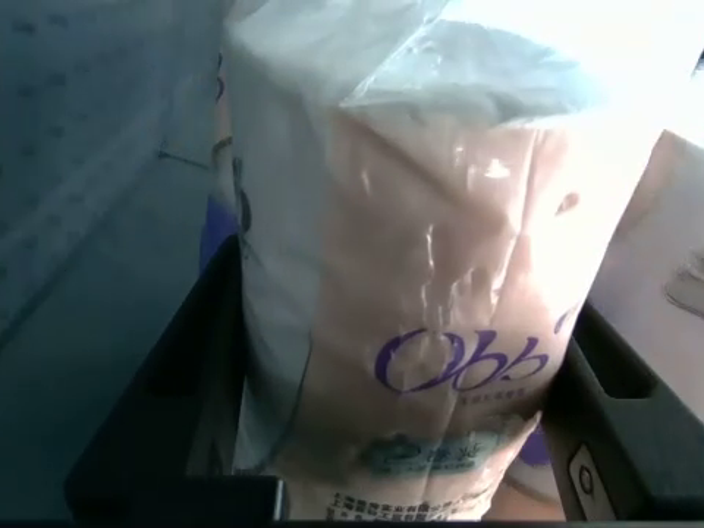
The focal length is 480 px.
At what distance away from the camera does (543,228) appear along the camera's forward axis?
7.8cm

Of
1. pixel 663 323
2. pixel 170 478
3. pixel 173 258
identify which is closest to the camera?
pixel 170 478

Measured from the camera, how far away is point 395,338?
8.3 cm

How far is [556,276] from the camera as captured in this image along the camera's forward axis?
0.275 ft

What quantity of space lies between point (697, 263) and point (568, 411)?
6.4 centimetres

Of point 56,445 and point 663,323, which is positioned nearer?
point 663,323

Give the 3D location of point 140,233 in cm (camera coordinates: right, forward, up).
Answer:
(-15.6, 35.1, 2.2)

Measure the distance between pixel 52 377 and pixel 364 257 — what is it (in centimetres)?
21.5

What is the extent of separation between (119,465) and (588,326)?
0.306 feet

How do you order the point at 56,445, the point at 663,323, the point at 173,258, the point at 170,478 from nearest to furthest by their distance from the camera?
the point at 170,478 → the point at 663,323 → the point at 56,445 → the point at 173,258

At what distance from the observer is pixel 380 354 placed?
8.5 centimetres

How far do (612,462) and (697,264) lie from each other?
0.239 feet

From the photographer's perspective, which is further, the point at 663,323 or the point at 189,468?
the point at 663,323

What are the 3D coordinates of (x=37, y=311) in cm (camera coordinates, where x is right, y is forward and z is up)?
(-17.1, 25.7, -2.6)

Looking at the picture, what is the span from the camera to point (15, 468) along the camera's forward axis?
188 mm

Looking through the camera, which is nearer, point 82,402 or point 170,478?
point 170,478

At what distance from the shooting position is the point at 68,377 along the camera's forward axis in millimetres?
228

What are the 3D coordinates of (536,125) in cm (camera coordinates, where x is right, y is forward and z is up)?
(2.5, 6.7, 1.9)

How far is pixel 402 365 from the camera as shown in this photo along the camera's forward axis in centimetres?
8.6

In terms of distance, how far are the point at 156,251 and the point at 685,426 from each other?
1.059 ft

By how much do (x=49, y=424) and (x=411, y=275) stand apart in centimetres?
20.3

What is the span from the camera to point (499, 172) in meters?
0.071

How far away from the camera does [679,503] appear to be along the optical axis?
71mm
